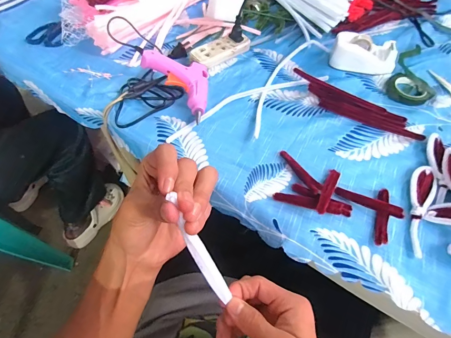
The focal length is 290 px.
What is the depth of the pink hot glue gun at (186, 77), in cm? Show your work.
Endpoints: (145, 49), (205, 108)
Actual span ≈ 13.4 cm
Apparent span = sqrt((205 - 145)^2 + (108 - 49)^2) = 84 px
Distance = focal length * actual span / apparent span = 290 * 13.4 / 84 = 46.3 cm
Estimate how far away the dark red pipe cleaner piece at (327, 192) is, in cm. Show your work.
Endpoints: (335, 170), (319, 213)
Actual span ≈ 5.7 cm
Apparent span = sqrt((335 - 319)^2 + (213 - 170)^2) = 46 px
Distance = focal length * actual span / apparent span = 290 * 5.7 / 46 = 35.9 cm
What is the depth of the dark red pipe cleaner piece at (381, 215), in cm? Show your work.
Endpoints: (384, 188), (380, 245)
Actual span ≈ 6.6 cm
Apparent span = sqrt((384 - 380)^2 + (245 - 188)^2) = 57 px
Distance = focal length * actual span / apparent span = 290 * 6.6 / 57 = 33.6 cm
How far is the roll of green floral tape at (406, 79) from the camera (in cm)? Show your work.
Endpoints: (402, 52), (419, 105)
Actual span ≈ 9.2 cm
Apparent span = sqrt((419 - 402)^2 + (105 - 52)^2) = 56 px
Distance = focal length * actual span / apparent span = 290 * 9.2 / 56 = 47.6 cm
